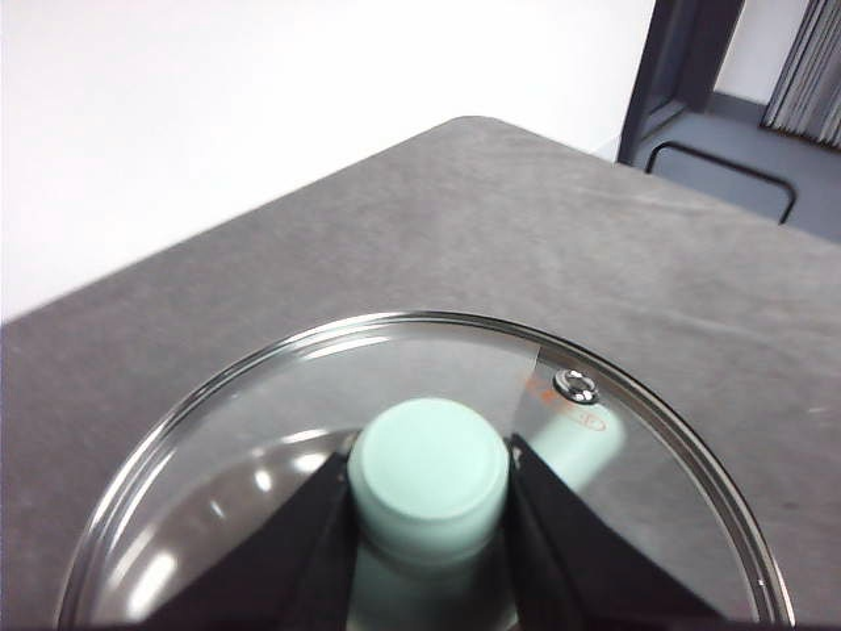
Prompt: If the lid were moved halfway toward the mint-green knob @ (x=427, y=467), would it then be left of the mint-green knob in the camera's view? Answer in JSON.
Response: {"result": "yes"}

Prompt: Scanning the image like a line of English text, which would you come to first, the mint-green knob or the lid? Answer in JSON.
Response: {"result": "the lid"}

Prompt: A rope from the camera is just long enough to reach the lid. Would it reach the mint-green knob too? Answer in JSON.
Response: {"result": "yes"}

